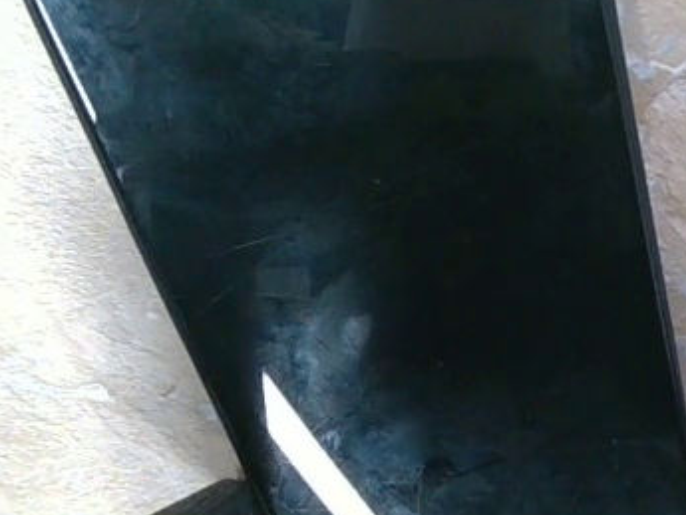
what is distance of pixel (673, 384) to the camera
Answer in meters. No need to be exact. 0.13 meters.
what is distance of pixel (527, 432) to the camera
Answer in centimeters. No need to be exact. 13 centimeters.
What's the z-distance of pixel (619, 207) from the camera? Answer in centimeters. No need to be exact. 12 centimeters.
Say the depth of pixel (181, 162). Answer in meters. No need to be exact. 0.12 meters.
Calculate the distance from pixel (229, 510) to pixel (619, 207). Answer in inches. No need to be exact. 3 inches.
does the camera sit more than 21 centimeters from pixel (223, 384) No.
